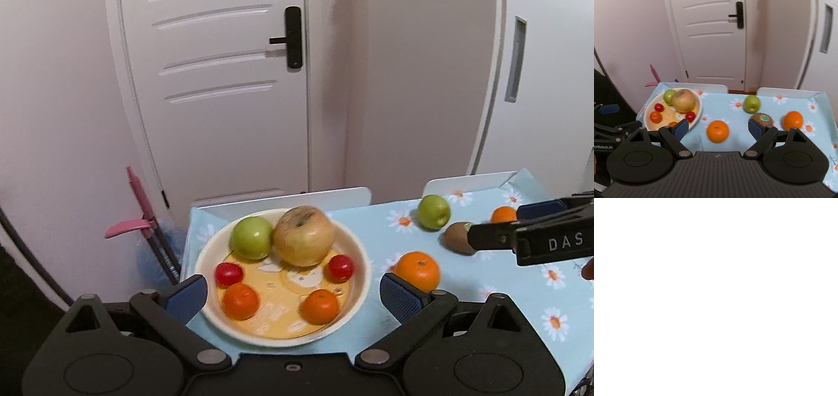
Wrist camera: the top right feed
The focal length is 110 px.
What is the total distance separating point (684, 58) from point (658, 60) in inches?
15.82

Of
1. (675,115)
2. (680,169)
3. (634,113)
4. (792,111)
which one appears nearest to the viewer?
(680,169)

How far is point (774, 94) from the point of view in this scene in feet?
1.18

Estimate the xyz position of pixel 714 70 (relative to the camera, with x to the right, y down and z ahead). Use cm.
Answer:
(-3.3, -28.4, 137.7)

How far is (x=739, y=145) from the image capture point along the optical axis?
26.2cm

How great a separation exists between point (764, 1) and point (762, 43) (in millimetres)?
457

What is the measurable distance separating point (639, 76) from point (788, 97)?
100.1 centimetres

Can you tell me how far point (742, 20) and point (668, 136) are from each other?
3.705 ft

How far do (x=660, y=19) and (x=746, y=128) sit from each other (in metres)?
1.22

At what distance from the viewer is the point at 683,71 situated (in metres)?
1.46

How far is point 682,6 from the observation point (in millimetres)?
881

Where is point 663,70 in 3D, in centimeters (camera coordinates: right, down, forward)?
(-56.7, -24.4, 109.5)

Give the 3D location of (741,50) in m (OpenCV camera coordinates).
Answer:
(0.257, -0.458, 1.135)

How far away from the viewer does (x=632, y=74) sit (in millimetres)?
695

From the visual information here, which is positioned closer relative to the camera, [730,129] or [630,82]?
[730,129]

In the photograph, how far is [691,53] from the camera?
1.27m

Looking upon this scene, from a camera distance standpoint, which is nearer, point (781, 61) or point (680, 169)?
point (680, 169)

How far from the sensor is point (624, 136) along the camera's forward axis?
0.374 ft

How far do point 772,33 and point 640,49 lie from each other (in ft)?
3.44

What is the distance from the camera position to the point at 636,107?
0.75m

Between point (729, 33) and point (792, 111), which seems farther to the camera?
point (729, 33)

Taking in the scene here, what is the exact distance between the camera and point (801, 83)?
0.39m

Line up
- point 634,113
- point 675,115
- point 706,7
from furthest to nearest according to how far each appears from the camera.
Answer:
1. point 706,7
2. point 634,113
3. point 675,115
